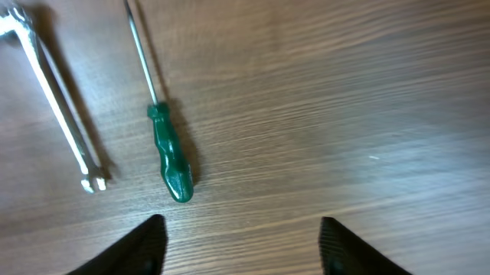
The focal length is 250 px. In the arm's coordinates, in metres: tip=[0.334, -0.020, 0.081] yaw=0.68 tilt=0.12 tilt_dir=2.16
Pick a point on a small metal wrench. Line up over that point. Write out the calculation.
Small metal wrench: pixel (16, 21)
Where the gripper would land: (242, 146)
Offset right in the picture ≈ -0.133 m
Offset up in the picture ≈ 0.082 m
Picture right, in the arm's axes = (cos(yaw), sin(yaw)) = (cos(0.68), sin(0.68)) = (0.778, 0.629)
Picture up, in the arm's axes = (-sin(yaw), cos(yaw)) = (-0.629, 0.778)
Move = offset right · picture right + offset up · picture up = -0.133 · (0.778, 0.629) + 0.082 · (-0.629, 0.778) = (-0.155, -0.020) m
Goal = tip + move = (0.334, -0.020) + (-0.155, -0.020) = (0.179, -0.040) m
Length of the move = √((-0.155)² + (-0.020)²) = 0.156 m
Lined up before moving (within 0.02 m)? 0.156 ≥ 0.02, so no
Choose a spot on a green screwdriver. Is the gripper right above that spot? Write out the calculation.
Green screwdriver: pixel (176, 167)
Where the gripper would land: (242, 146)
Offset right in the picture ≈ -0.045 m
Offset up in the picture ≈ -0.010 m
Picture right, in the arm's axes = (cos(yaw), sin(yaw)) = (cos(0.68), sin(0.68)) = (0.778, 0.629)
Picture up, in the arm's axes = (-sin(yaw), cos(yaw)) = (-0.629, 0.778)
Move = offset right · picture right + offset up · picture up = -0.045 · (0.778, 0.629) + (-0.010) · (-0.629, 0.778) = (-0.029, -0.036) m
Goal = tip + move = (0.334, -0.020) + (-0.029, -0.036) = (0.305, -0.056) m
Length of the move = √((-0.029)² + (-0.036)²) = 0.046 m
Lined up (within 0.02 m)? 0.046 ≥ 0.02, so no
